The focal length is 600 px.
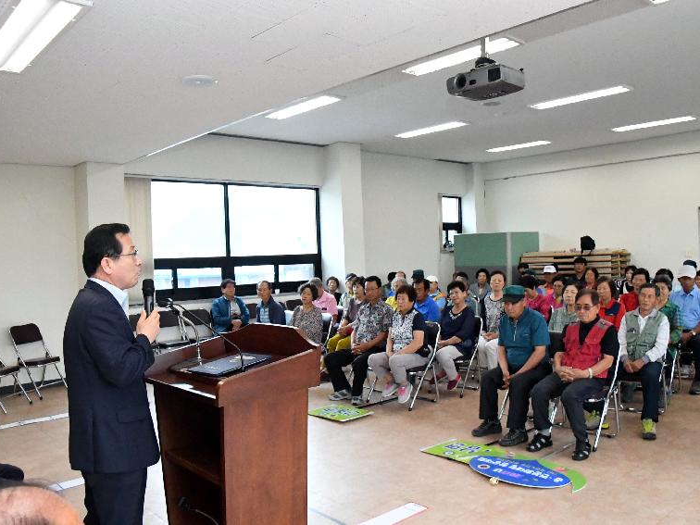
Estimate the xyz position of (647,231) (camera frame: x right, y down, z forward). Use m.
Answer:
(5.49, -0.56, 11.03)

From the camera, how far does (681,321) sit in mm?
5855

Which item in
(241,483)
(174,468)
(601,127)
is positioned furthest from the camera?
(601,127)

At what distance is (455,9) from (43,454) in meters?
4.61

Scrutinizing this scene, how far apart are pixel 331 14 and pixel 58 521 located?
3.05 metres

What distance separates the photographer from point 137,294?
8394 mm

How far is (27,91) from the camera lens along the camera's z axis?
4.42 metres

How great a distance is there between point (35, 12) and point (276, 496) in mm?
2721

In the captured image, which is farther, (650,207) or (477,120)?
(650,207)

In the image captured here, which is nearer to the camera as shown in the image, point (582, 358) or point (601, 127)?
point (582, 358)

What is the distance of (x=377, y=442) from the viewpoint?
494 centimetres

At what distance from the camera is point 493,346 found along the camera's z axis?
6490 millimetres

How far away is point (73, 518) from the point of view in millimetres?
744

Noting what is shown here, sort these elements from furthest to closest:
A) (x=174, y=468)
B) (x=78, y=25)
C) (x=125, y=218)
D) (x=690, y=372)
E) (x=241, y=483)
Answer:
(x=125, y=218) → (x=690, y=372) → (x=78, y=25) → (x=174, y=468) → (x=241, y=483)

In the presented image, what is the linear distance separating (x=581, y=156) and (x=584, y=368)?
27.2 feet

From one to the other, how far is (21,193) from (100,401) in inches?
246

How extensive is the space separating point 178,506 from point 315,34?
105 inches

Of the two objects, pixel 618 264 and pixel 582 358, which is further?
pixel 618 264

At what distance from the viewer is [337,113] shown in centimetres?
810

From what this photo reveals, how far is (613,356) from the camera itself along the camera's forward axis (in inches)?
178

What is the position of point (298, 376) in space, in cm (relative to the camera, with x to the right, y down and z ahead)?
(-21, 47, 249)

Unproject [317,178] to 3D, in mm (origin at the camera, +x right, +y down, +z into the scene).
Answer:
(-568, -1459, 10394)

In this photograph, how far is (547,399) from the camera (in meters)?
4.56
